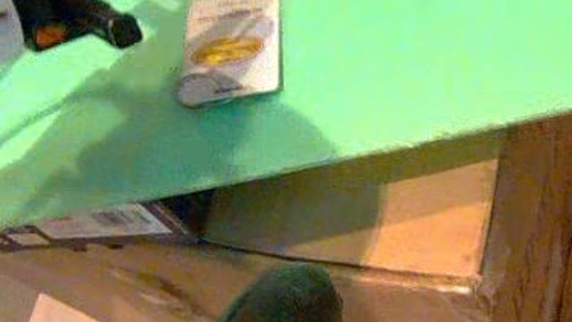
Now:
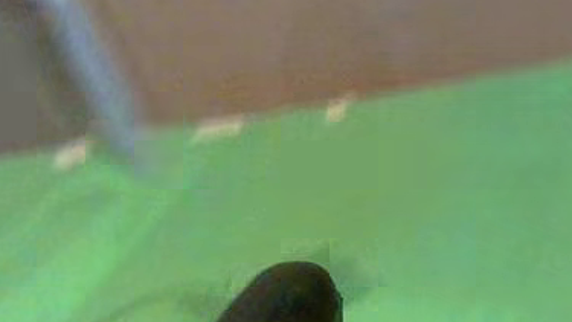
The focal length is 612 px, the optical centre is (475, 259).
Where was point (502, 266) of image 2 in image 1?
out of view
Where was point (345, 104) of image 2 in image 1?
out of view
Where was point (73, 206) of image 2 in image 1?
out of view
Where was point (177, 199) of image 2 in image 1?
out of view
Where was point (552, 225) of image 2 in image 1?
out of view
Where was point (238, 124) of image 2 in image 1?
out of view
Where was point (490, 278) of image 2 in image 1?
out of view
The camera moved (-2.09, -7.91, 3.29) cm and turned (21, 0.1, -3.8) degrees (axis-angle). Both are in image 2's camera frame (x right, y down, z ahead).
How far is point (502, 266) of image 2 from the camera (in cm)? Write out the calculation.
Match in image 1: out of view, so can't triangulate
Estimated depth ≈ 37.8 cm
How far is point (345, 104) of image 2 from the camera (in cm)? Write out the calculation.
Match in image 1: out of view, so can't triangulate
Estimated depth ≈ 58.9 cm
